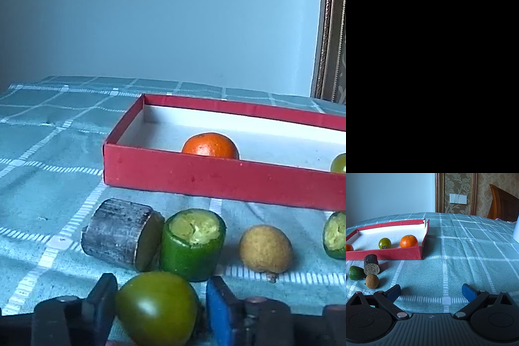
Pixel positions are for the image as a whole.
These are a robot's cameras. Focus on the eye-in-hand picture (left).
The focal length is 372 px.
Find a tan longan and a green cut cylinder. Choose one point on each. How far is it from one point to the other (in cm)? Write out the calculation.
Tan longan: pixel (265, 249), depth ~ 19.0 cm
Green cut cylinder: pixel (193, 244), depth ~ 18.0 cm
Gap in the image plane ~ 4.0 cm
Depth gap = 19.0 - 18.0 = 1.0 cm
Total distance = sqrt(gap in the image plane**2 + depth gap**2) = sqrt(4.0**2 + 1.0**2) = 4.1 cm
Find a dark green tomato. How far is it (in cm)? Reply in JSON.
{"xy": [157, 310], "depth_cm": 13.0}
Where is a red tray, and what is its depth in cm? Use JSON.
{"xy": [225, 179], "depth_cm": 26.8}
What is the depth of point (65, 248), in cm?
21.1
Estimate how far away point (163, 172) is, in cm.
27.2
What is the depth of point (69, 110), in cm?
48.2
